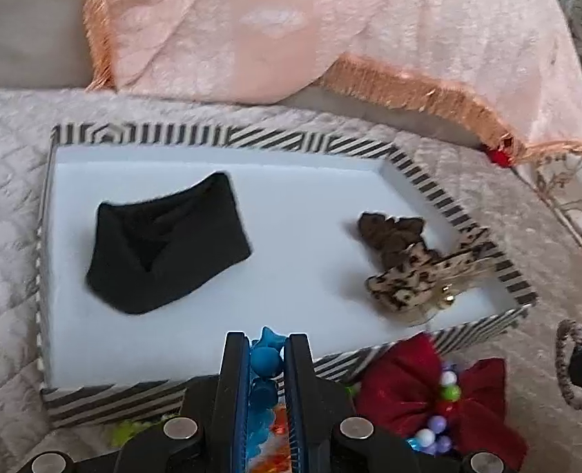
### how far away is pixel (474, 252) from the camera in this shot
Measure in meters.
Looks like 0.319 meters.

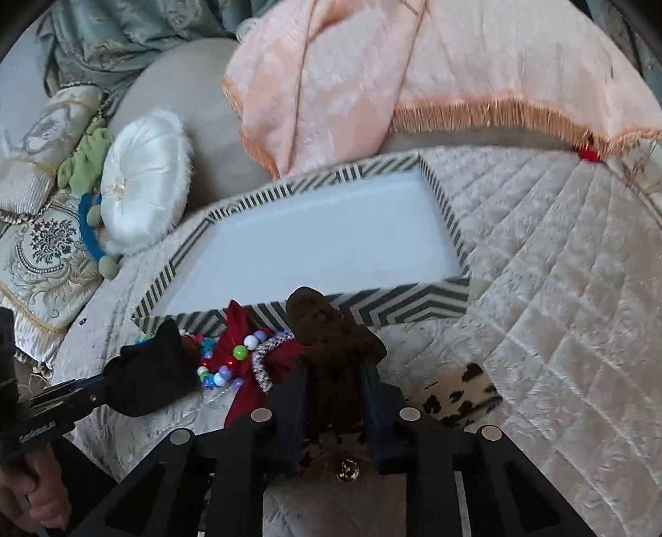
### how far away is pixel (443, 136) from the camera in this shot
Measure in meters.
Looks like 0.390 meters.

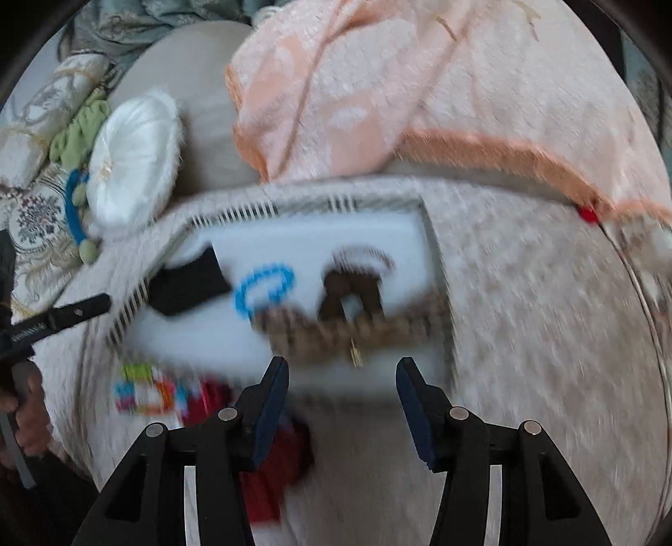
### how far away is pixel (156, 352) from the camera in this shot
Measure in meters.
Looks like 0.221 meters.

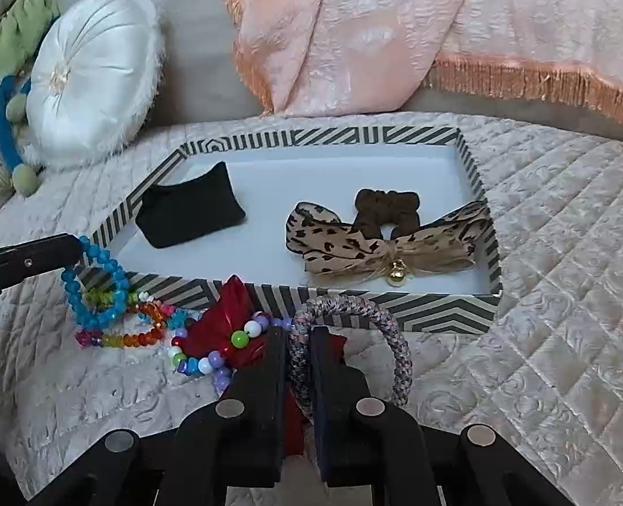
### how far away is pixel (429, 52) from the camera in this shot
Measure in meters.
Looks like 0.388 meters.

